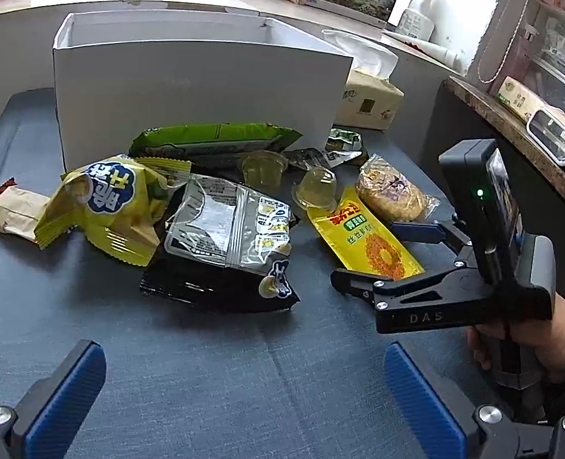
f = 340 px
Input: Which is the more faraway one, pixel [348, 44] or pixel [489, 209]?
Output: Farther: pixel [348, 44]
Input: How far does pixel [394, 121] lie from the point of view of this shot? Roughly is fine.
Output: Estimated at 0.71 m.
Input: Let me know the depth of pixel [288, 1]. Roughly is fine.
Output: About 0.69 m from the camera.
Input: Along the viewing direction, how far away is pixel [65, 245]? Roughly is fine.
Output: Estimated at 0.22 m.
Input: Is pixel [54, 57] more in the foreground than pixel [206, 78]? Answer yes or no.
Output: Yes.
